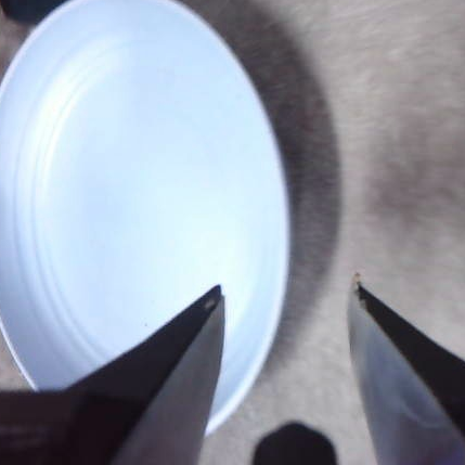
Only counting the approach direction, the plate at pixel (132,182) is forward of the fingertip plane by 124 millimeters.
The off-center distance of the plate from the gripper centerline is 77 millimeters left.
